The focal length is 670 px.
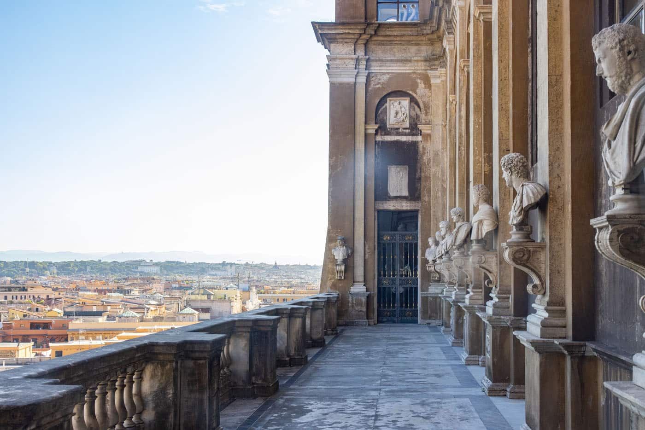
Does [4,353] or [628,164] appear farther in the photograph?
[4,353]

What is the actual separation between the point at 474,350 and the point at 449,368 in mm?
534

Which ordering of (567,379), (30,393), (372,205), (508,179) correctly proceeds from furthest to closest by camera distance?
(372,205), (508,179), (567,379), (30,393)

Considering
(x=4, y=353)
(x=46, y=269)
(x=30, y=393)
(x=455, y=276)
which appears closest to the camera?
(x=30, y=393)

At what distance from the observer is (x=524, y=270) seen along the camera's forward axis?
5734 millimetres

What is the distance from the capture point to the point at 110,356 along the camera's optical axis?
4.45 metres

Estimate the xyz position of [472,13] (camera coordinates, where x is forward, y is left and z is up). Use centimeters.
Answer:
(1141, -257, 346)

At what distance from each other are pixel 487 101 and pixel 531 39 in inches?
91.3

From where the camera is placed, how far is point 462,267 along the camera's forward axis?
35.0 feet

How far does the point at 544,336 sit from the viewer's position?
17.4 feet

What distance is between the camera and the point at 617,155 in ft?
11.3

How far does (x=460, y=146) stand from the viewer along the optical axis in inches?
547

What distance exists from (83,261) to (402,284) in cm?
3862

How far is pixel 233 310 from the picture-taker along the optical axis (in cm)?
2380

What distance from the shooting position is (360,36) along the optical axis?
1961cm

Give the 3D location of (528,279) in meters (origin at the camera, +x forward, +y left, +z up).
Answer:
(7.45, -2.30, -0.72)

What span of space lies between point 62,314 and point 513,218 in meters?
13.5

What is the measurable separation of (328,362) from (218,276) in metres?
47.5

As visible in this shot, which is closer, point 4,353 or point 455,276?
point 4,353

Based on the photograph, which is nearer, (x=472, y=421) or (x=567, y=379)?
(x=567, y=379)

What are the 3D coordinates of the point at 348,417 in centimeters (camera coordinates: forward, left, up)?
(677, -27, -206)

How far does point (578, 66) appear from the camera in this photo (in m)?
5.32

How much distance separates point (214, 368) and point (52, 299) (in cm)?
1473
